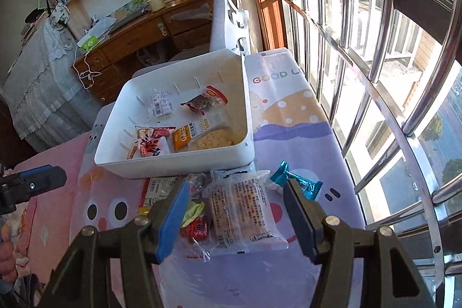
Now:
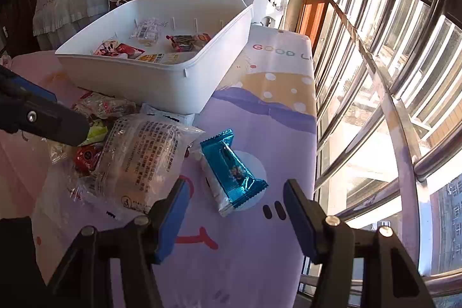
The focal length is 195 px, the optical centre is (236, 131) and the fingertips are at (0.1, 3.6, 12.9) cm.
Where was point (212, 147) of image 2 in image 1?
[280, 177]
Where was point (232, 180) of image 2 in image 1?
[303, 190]
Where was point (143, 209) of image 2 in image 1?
[267, 235]
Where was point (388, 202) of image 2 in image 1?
[396, 153]
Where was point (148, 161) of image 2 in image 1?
[254, 207]
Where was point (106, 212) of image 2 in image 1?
[237, 252]
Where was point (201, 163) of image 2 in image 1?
[278, 190]
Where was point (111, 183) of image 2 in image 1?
[237, 233]
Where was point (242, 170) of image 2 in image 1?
[305, 182]
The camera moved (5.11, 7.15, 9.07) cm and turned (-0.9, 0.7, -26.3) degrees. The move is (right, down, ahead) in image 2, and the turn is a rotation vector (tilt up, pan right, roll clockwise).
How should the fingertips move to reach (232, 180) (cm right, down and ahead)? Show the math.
In image 1: (303, 190)
Lens distortion: too large to triangulate
Depth by eye: about 17.6 cm
Right of the camera = (x - centre x) * depth / focal length = (232 - 236) * 17.6 / 195 = -0.4 cm
Down from the camera = (y - centre y) * depth / focal length = (180 - 131) * 17.6 / 195 = 4.4 cm
Offset = (right, down, depth) - fingertips = (-0.4, 4.4, 17.6) - (0.1, 3.6, 12.9) = (-0.5, 0.8, 4.7) cm
Would closing now pinch that exact spot? no
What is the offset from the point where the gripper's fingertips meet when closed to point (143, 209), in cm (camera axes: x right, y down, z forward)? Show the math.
In image 1: (267, 235)
Lens distortion: too large to triangulate
Depth by eye: about 13.9 cm
Right of the camera: about -7.7 cm
Down from the camera: about 6.5 cm
Offset = (right, down, depth) - fingertips = (-7.7, 6.5, 13.9) - (0.1, 3.6, 12.9) = (-7.8, 2.9, 1.0) cm
Would closing now pinch that exact spot? no
